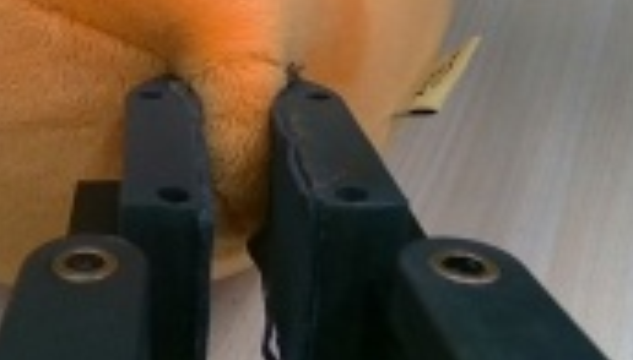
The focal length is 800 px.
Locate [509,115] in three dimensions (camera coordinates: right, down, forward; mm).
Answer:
(49, -17, 224)

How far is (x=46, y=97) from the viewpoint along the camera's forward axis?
9.3 centimetres

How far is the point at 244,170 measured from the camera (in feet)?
0.305

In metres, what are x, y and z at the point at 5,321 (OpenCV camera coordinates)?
(-0.025, 0.011, 0.061)

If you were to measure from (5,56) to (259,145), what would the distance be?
1.27 inches

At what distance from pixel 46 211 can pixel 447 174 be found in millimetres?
122

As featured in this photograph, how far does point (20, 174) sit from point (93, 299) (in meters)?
0.040

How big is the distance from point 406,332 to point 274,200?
24 mm

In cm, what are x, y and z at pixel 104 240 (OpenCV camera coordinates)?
(-2.0, 0.6, 7.3)

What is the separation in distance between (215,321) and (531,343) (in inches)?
4.24

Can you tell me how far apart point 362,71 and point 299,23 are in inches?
0.65

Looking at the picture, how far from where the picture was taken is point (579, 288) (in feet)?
0.635

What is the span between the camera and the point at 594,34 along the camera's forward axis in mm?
254

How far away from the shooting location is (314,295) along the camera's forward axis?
0.079m

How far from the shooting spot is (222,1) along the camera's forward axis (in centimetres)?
9.2

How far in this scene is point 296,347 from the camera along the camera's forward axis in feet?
0.272

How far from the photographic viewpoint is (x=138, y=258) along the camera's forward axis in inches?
2.80

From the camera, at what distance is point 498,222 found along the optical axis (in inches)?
7.88

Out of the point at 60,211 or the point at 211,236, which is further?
the point at 60,211
